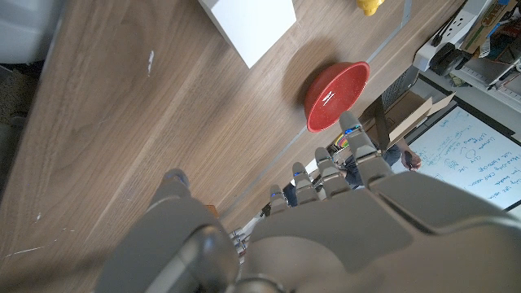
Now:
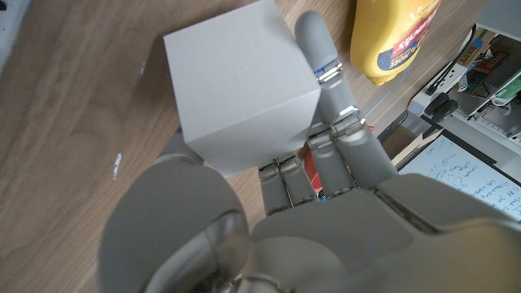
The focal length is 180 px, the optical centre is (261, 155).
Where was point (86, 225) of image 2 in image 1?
[128, 120]
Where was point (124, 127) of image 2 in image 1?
[156, 25]
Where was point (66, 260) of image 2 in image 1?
[114, 151]
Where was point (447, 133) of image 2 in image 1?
[463, 104]
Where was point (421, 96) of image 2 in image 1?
[426, 48]
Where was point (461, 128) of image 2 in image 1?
[480, 98]
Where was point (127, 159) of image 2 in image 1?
[158, 57]
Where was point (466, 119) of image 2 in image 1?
[487, 88]
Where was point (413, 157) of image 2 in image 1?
[426, 130]
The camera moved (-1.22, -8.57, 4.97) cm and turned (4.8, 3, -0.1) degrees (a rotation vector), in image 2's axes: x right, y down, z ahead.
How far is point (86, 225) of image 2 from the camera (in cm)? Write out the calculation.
In image 1: (128, 120)
Lens distortion: small, but non-square pixels can throw off triangulation
Depth by eye: about 17.5 cm
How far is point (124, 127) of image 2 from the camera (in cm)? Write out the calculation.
In image 1: (156, 25)
Lens distortion: small, but non-square pixels can throw off triangulation
Depth by eye: about 13.5 cm
